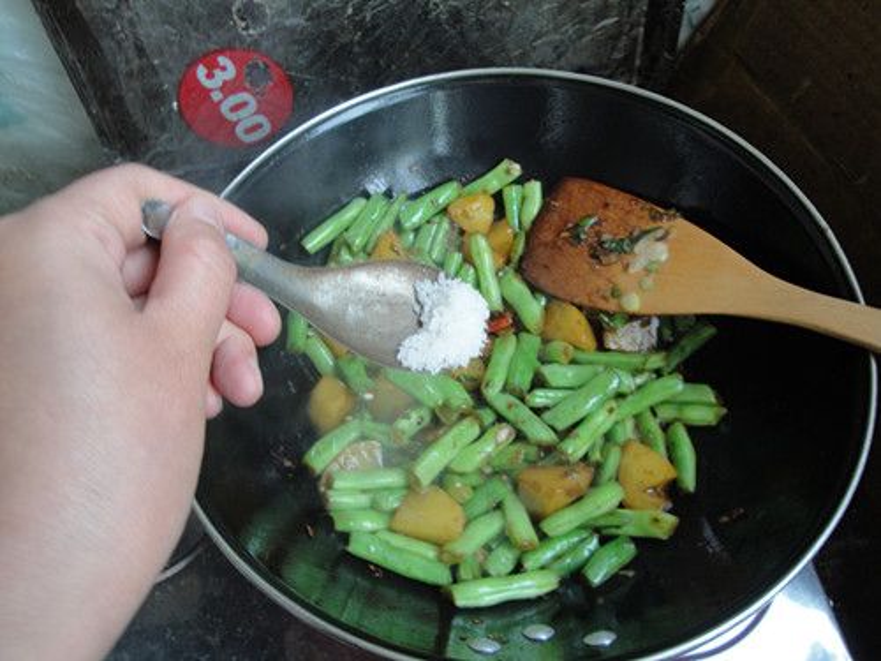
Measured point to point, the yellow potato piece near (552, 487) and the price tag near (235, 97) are 20.3 centimeters apart.
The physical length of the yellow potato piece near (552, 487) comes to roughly 2.7 centimeters.
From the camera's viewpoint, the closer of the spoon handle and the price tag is the spoon handle.
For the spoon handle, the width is 1.1 centimeters.
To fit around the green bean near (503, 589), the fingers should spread 0.8 centimeters.
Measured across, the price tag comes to 4.6 centimeters.
